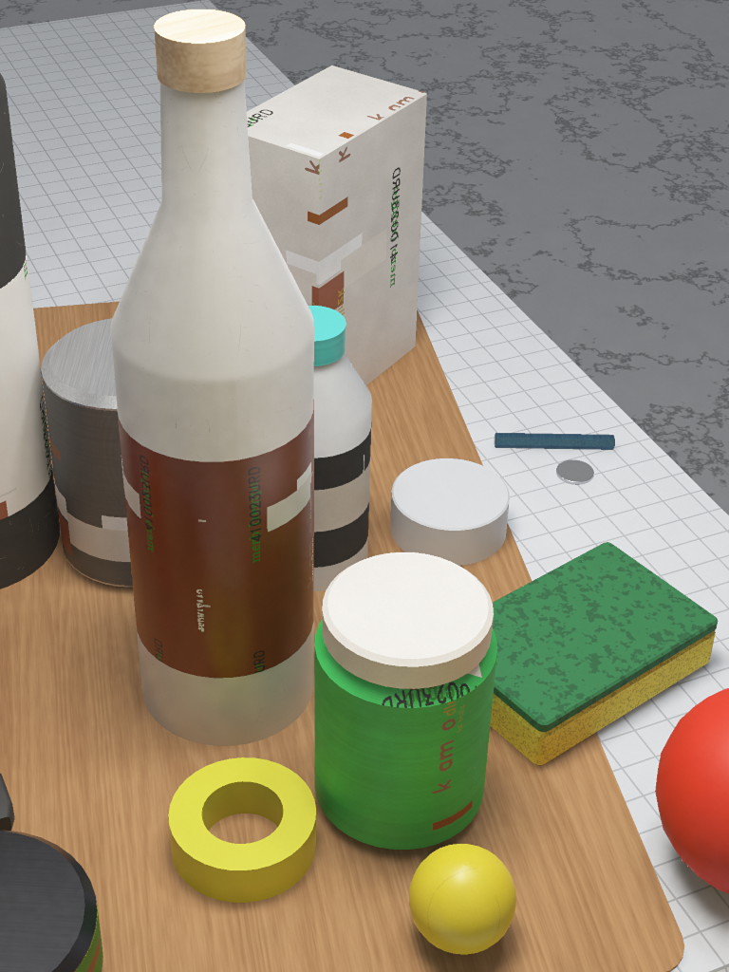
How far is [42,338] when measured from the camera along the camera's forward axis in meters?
0.93

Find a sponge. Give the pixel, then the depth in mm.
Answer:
[589, 649], 691 mm

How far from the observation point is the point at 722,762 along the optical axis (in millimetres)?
584

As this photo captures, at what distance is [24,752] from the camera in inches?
26.49

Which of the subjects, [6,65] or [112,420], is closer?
[112,420]

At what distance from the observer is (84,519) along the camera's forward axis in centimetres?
73.5

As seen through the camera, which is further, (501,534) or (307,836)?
(501,534)

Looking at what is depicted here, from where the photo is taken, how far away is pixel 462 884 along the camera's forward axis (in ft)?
1.89

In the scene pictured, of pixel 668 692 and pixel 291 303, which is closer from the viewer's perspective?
pixel 291 303

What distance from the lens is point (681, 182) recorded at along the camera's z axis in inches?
99.30

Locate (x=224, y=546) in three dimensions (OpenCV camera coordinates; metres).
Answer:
(-0.054, 0.023, 0.612)

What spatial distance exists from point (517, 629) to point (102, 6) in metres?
2.64

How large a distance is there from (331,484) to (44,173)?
489 mm

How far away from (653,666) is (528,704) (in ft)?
0.21

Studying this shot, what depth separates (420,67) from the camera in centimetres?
286.9

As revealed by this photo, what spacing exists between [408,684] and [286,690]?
0.359 ft

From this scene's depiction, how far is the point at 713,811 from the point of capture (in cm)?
58.3

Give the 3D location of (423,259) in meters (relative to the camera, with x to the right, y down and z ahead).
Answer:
(0.038, -0.145, 1.022)
